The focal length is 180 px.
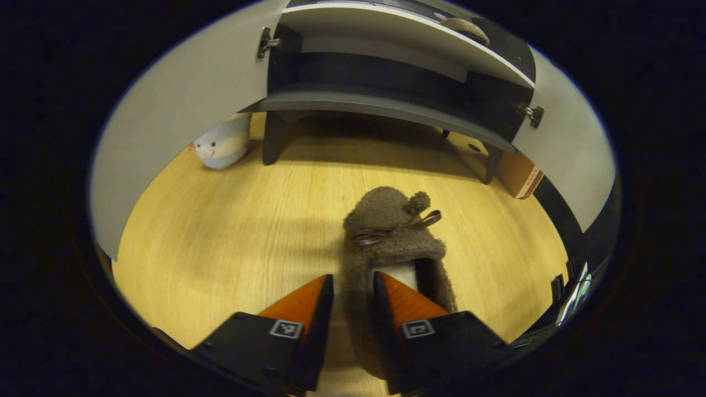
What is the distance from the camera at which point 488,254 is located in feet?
0.634

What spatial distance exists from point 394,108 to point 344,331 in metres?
0.297

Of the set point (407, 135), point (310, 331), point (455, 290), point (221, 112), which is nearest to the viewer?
point (310, 331)

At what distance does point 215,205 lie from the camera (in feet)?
0.653

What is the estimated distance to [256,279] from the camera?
145 mm

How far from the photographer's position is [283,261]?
166mm

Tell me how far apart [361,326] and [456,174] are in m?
0.359

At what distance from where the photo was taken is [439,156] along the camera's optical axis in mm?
376

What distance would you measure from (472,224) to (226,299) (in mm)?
350

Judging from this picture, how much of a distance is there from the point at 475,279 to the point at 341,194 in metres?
0.230

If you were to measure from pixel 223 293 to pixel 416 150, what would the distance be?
45.1 cm

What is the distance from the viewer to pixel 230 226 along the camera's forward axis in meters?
0.182

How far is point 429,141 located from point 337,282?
0.449 metres

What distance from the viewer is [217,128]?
18.9 centimetres

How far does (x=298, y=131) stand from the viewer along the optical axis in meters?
0.371

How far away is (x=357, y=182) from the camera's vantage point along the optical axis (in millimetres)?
269

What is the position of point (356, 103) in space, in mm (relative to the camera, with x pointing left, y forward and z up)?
(-5, 197, 144)

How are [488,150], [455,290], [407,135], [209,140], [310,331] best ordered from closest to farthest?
1. [310,331]
2. [455,290]
3. [209,140]
4. [488,150]
5. [407,135]

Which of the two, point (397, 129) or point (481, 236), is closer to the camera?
point (481, 236)

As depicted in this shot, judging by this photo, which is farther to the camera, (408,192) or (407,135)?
(407,135)

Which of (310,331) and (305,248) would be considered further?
(305,248)

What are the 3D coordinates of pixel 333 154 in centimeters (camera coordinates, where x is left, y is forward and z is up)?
(3.4, 31.5, 9.7)

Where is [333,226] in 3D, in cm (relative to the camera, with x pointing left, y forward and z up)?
(2.2, 20.7, -3.5)
